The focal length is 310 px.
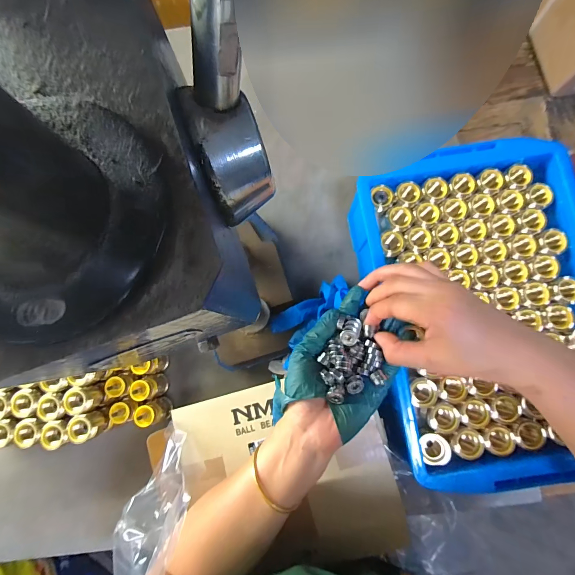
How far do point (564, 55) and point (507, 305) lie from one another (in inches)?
16.11

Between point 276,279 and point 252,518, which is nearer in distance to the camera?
point 252,518

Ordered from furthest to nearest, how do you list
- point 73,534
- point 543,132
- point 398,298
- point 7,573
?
point 7,573, point 543,132, point 73,534, point 398,298

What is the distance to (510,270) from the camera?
0.35 metres

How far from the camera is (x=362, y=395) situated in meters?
0.27

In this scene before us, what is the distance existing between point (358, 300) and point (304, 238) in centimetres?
18.5

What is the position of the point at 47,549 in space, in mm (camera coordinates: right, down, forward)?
(-321, 350, 412)

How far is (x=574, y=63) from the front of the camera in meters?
0.45

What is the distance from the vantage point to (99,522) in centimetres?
42.0

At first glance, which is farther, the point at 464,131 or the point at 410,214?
the point at 464,131

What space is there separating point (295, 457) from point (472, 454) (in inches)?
7.53

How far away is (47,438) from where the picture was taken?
13.94 inches

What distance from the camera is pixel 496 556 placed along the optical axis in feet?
2.93

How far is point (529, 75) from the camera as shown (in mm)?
503

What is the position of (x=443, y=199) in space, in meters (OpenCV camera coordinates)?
(0.186, -0.105, 0.366)

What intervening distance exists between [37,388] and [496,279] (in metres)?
0.54

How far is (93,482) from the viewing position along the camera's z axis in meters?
0.43

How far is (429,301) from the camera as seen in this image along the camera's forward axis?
0.24m

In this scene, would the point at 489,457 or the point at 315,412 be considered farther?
the point at 489,457

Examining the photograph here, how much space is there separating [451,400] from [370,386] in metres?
0.12

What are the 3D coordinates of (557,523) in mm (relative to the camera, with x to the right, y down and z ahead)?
(764, 668, 873)

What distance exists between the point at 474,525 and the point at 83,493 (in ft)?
3.46

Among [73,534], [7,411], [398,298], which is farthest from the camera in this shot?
[73,534]
